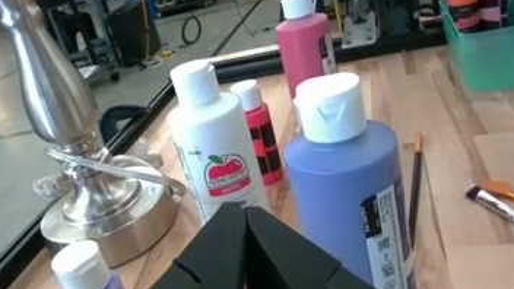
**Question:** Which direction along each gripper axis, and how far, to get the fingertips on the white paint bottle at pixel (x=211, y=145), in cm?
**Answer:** You'd move 0.4 centimeters left, 5.0 centimeters down and 18.8 centimeters forward.

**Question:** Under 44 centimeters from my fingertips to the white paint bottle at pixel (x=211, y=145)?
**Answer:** yes

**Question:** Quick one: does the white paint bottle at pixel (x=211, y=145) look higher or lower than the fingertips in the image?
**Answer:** In the image, the white paint bottle at pixel (x=211, y=145) appears higher than the fingertips.

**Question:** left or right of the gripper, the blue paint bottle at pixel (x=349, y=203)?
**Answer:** Right for the blue paint bottle at pixel (x=349, y=203).

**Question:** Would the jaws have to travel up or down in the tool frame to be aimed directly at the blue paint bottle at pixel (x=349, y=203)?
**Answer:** For pointing at the blue paint bottle at pixel (x=349, y=203), the required vertical shift in the gripper frame is down.

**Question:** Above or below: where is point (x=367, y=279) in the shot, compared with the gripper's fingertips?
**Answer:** Point (x=367, y=279) appears below the gripper's fingertips in the shot.

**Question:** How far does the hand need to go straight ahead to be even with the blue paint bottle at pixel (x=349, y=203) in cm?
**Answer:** I'd say 9.2 centimeters.

